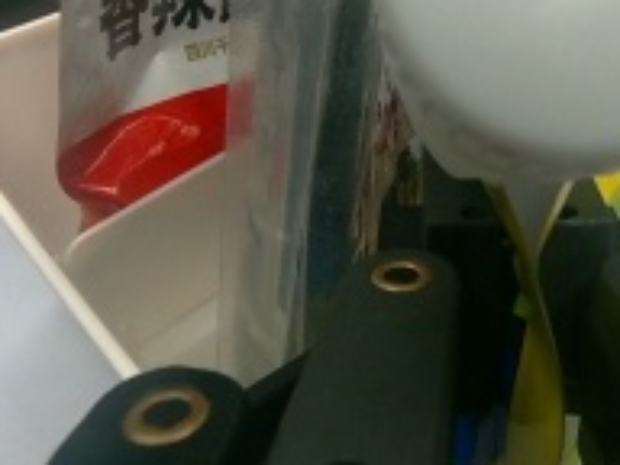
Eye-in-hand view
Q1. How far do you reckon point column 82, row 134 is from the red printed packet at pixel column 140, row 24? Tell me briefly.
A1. About 40 mm apart.

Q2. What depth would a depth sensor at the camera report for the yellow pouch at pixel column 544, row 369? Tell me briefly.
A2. Estimated at 84 mm.

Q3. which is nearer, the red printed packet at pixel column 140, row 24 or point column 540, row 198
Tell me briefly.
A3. That's point column 540, row 198.

